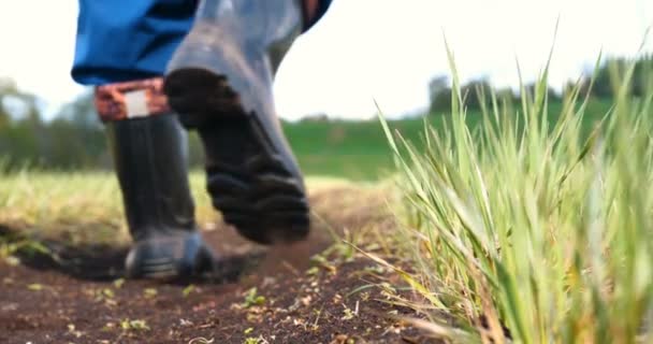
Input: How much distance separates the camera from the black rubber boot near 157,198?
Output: approx. 2.13 m
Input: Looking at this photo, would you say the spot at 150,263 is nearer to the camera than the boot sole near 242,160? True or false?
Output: false
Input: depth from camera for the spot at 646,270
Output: approx. 1.06 m
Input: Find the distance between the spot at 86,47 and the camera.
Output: approx. 2.06 m
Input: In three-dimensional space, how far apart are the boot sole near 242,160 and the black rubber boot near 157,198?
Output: approx. 0.42 m
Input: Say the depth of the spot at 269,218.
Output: approx. 1.86 m
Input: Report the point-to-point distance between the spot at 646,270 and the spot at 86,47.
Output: approx. 1.24 m
